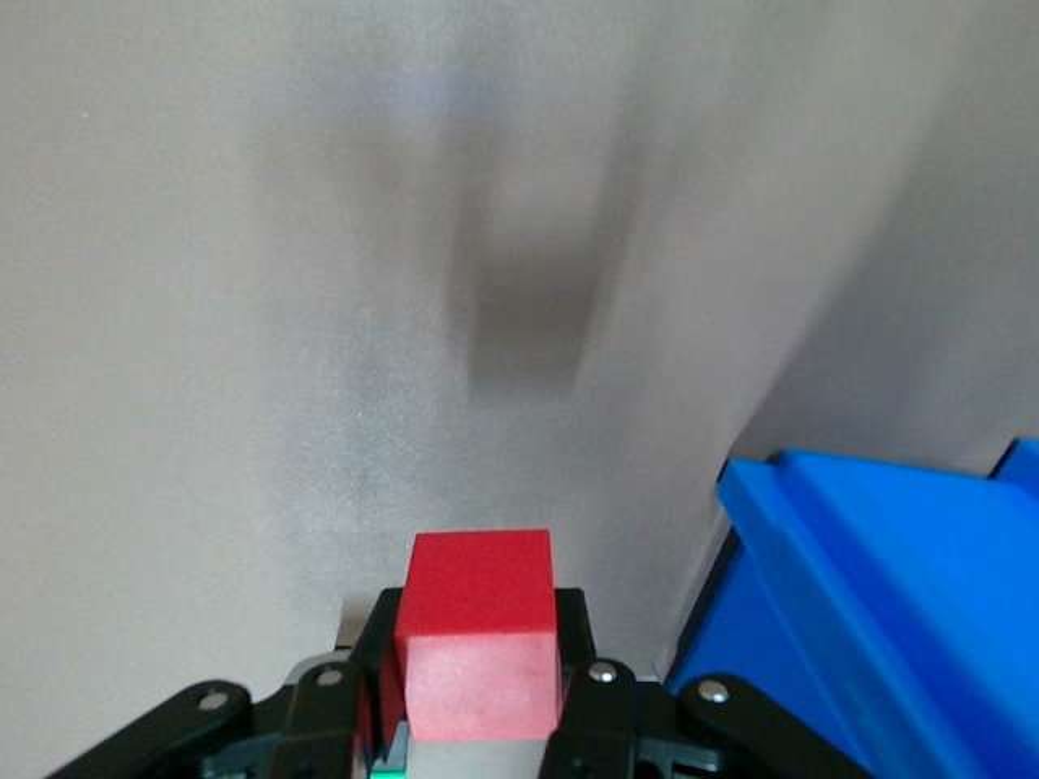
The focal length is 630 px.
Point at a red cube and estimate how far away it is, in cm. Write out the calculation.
Pixel: (478, 645)
Endpoints: (473, 533), (479, 739)
Apparent size = √((479 - 473)² + (739 - 533)²) = 206 px
True size ≈ 4.6 cm
Distance from the camera = focal length × true size / apparent size = 630 × 4.6 / 206 = 14.1 cm
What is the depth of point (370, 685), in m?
0.122
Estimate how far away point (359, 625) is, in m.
0.265
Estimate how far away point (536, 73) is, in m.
0.173
